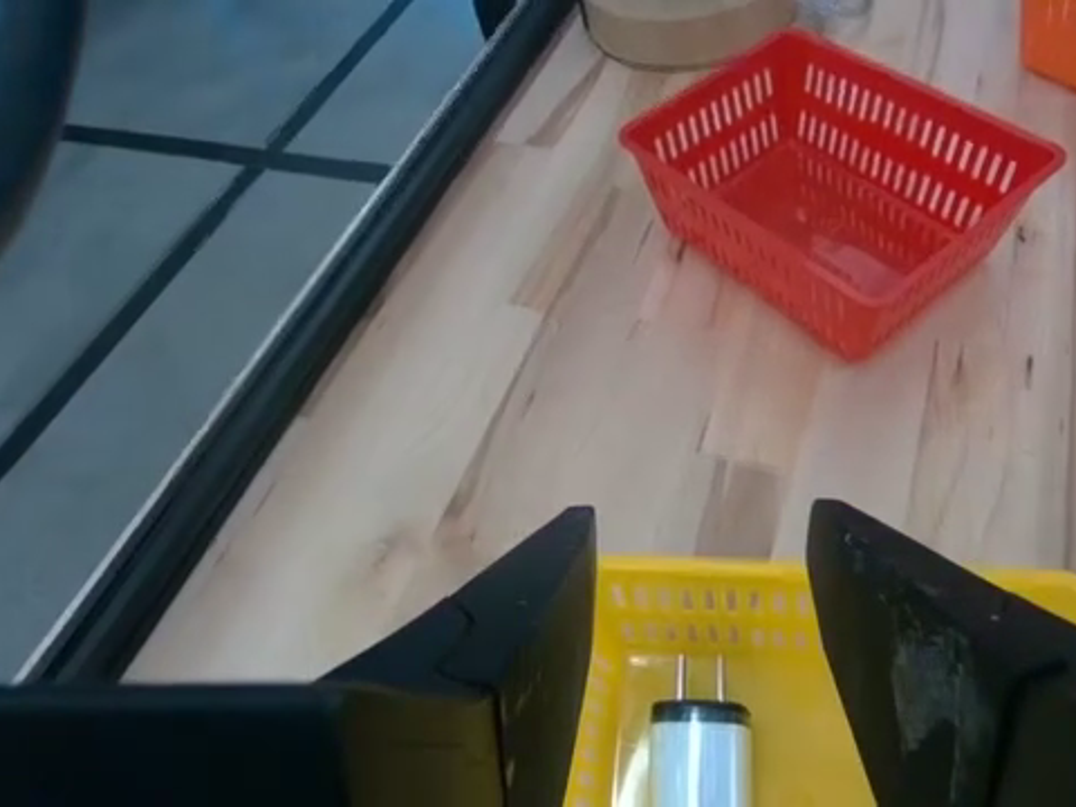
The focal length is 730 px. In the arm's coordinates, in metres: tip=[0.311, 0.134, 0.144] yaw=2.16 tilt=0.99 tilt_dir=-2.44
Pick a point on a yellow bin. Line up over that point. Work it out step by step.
Yellow bin: pixel (785, 671)
Spot straight below the gripper: (757, 736)
Gap right in the picture ≈ 0.010 m
Gap up in the picture ≈ 0.024 m
Picture right, in the arm's axes = (cos(yaw), sin(yaw)) = (cos(2.16), sin(2.16)) = (-0.556, 0.831)
Picture up, in the arm's axes = (-sin(yaw), cos(yaw)) = (-0.831, -0.556)
Move = gap right * picture right + gap up * picture up = 0.010 * (-0.556, 0.831) + 0.024 * (-0.831, -0.556) = (-0.026, -0.005) m
Target = tip + move = (0.311, 0.134) + (-0.026, -0.005) = (0.285, 0.129) m
Length of the move = sqrt((-0.026)^2 + (-0.005)^2) = 0.026 m
Lined up before the move (within 0.02 m)? 0.026 >= 0.02, so no
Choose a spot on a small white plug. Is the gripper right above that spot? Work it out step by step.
Small white plug: pixel (693, 752)
Spot straight below the gripper: (757, 736)
Gap right in the picture ≈ -0.018 m
Gap up in the picture ≈ -0.006 m
Picture right, in the arm's axes = (cos(yaw), sin(yaw)) = (cos(2.16), sin(2.16)) = (-0.556, 0.831)
Picture up, in the arm's axes = (-sin(yaw), cos(yaw)) = (-0.831, -0.556)
Move = gap right * picture right + gap up * picture up = -0.018 * (-0.556, 0.831) + (-0.006) * (-0.831, -0.556) = (0.015, -0.012) m
Target = tip + move = (0.311, 0.134) + (0.015, -0.012) = (0.326, 0.122) m
Length of the move = sqrt(0.015^2 + (-0.012)^2) = 0.019 m
Lined up (within 0.02 m)? 0.019 < 0.02, so yes
